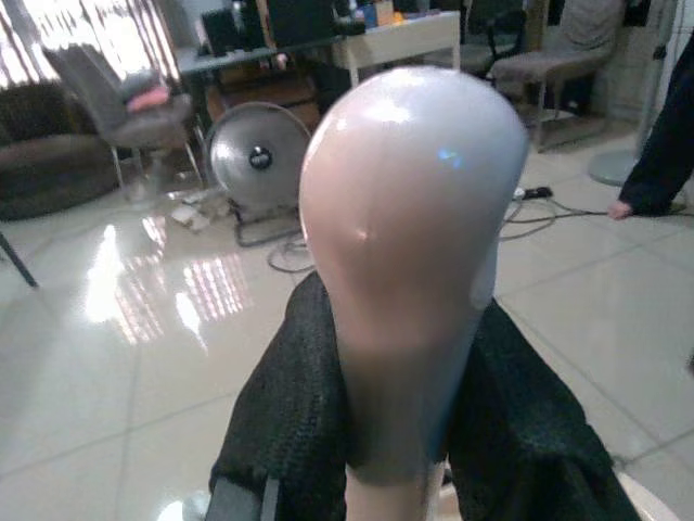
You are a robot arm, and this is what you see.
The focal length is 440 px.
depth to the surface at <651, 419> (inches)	33.7
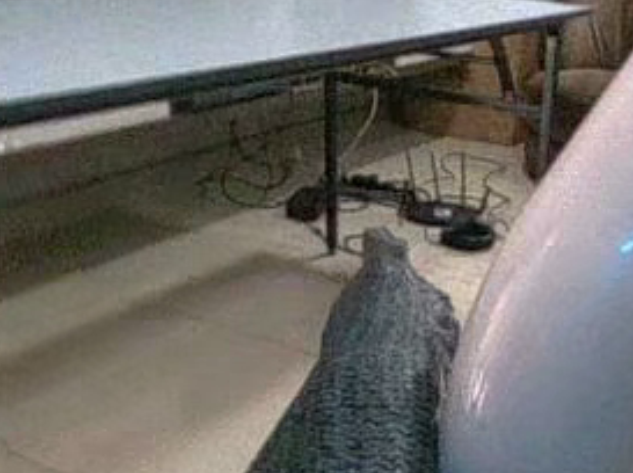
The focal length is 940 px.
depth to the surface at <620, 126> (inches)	2.5
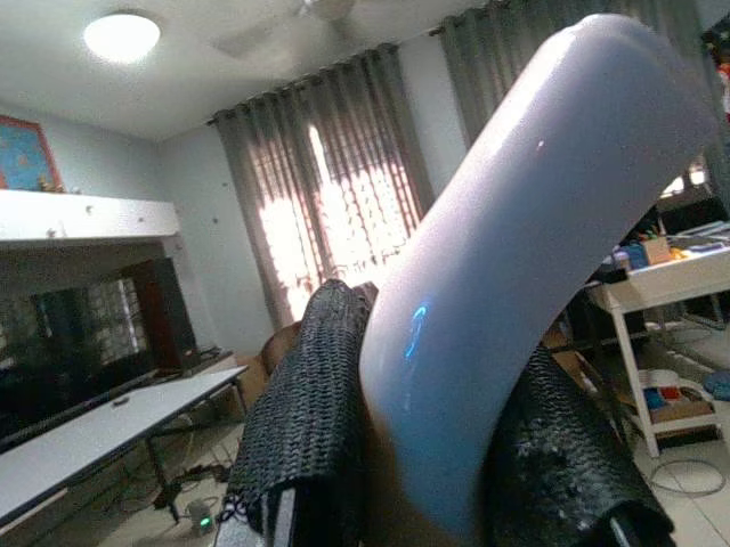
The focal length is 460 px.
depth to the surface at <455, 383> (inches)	2.4
